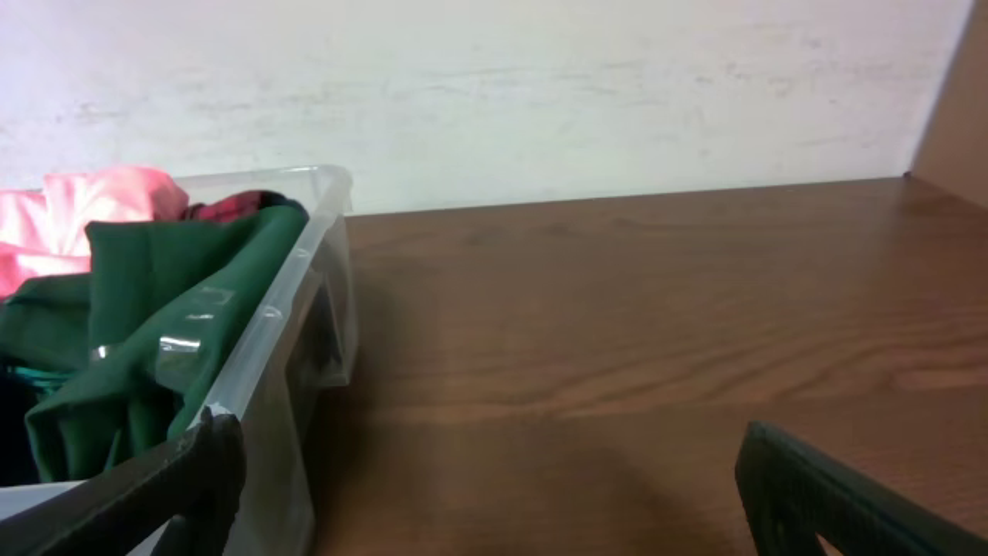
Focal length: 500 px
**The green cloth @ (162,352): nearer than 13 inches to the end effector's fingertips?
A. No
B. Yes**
B

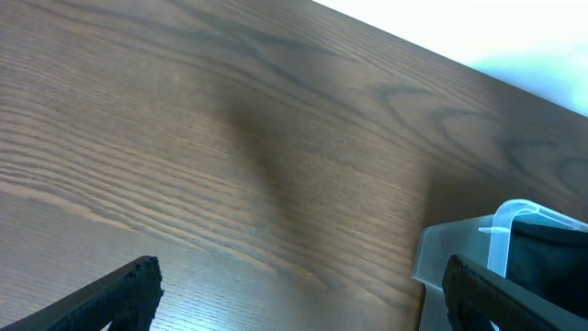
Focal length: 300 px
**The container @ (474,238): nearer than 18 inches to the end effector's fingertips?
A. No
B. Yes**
B

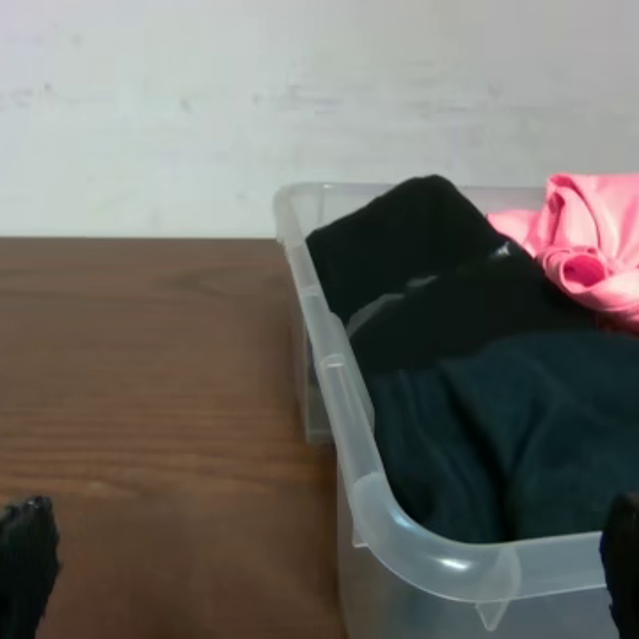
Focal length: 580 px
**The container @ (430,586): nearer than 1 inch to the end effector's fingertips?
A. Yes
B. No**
B

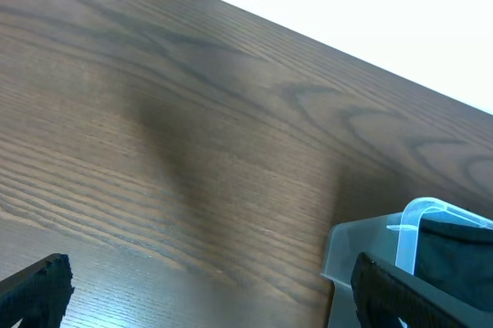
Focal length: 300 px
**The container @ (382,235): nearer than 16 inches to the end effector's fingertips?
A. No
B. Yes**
B

